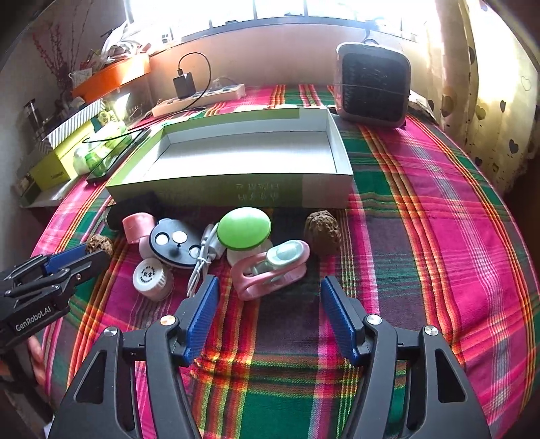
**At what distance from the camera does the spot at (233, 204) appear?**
roughly 0.173 meters

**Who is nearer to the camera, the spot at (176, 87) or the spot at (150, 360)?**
the spot at (150, 360)

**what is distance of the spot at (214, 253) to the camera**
roughly 0.138 meters

